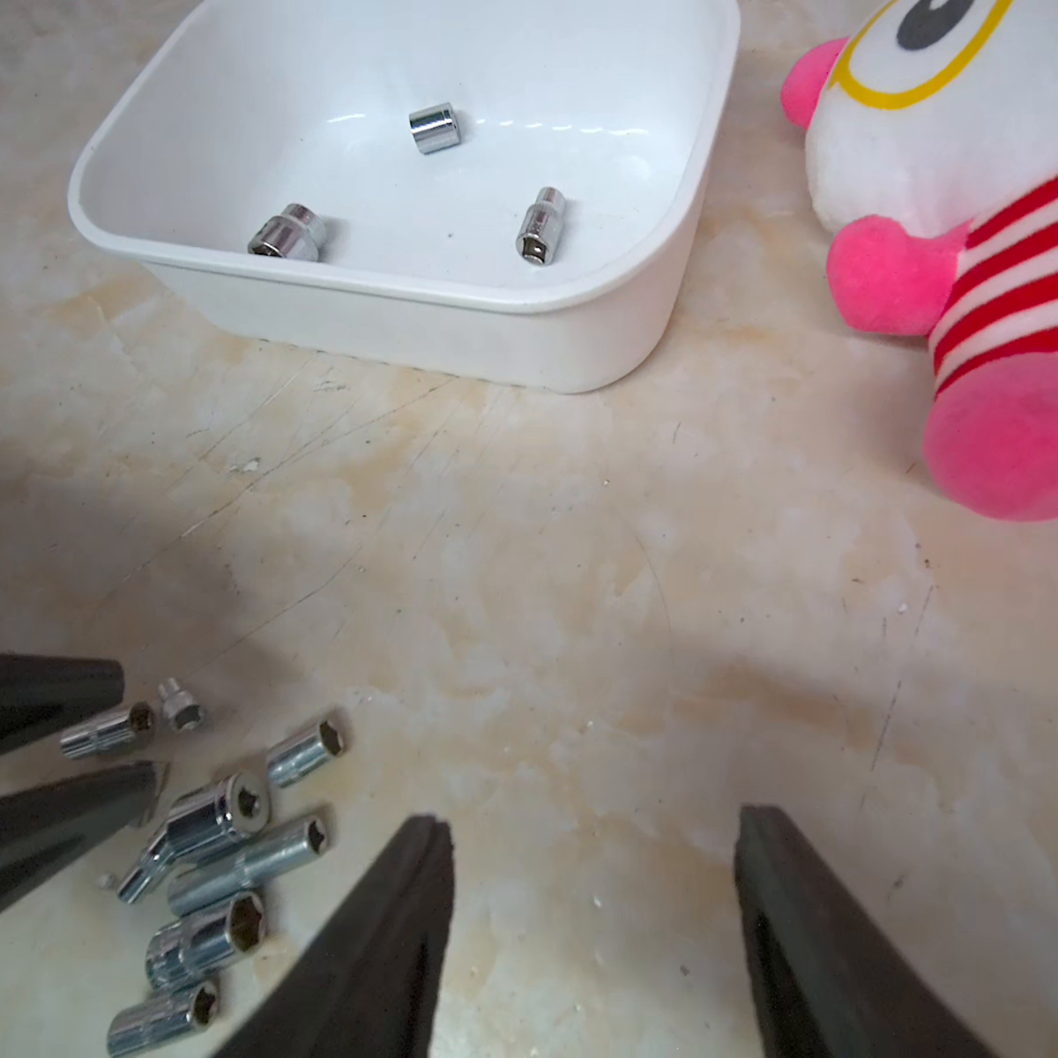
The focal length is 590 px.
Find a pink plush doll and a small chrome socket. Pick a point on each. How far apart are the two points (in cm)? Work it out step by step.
Pink plush doll: at (1048, 189), depth ≈ 15.8 cm
Small chrome socket: at (542, 222), depth ≈ 25.6 cm
Gap in the image plane ≈ 14.7 cm
Depth gap = 25.6 - 15.8 = 9.8 cm
Total distance = √(gap in the image plane² + depth gap²) = √(14.7² + 9.8²) = 17.7 cm
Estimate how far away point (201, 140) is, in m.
0.275
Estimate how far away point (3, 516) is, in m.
0.259
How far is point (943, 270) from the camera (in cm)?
17.5
